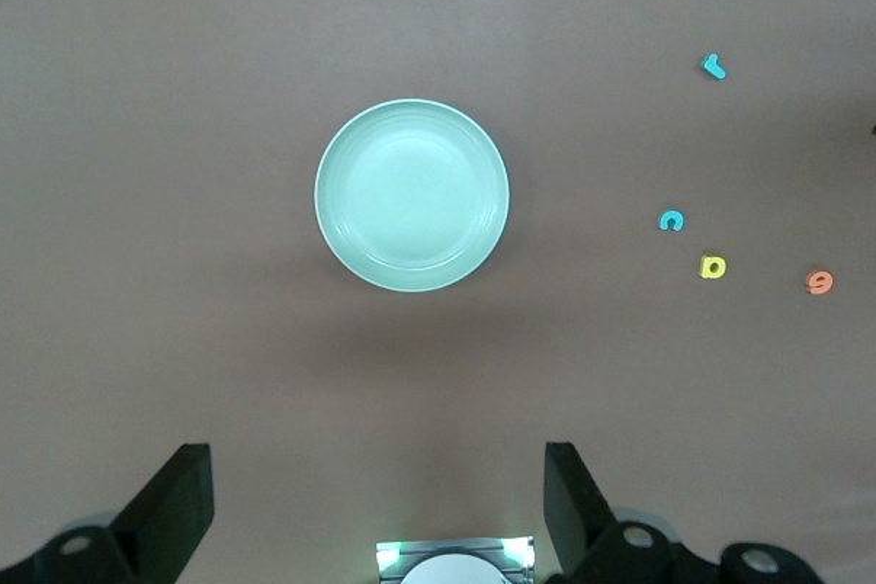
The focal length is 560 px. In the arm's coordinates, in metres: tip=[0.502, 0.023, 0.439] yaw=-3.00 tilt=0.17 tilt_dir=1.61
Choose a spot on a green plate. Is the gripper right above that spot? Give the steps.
Green plate: at (413, 177)
Going straight down, the gripper lands at: (412, 195)
Offset right in the image ≈ 0.002 m
Offset up in the image ≈ 0.019 m
Image right, in the arm's axes = (cos(yaw), sin(yaw)) = (cos(-3.00), sin(-3.00)) = (-0.990, -0.141)
Image up, in the arm's axes = (-sin(yaw), cos(yaw)) = (0.141, -0.990)
Move = offset right · image right + offset up · image up = 0.002 · (-0.990, -0.141) + 0.019 · (0.141, -0.990) = (0.001, -0.019) m
New position = tip + move = (0.502, 0.023) + (0.001, -0.019) = (0.503, 0.004) m
Distance to move = √(0.001² + (-0.019)²) = 0.019 m
Lined up (within 0.02 m)? 0.019 < 0.02, so yes
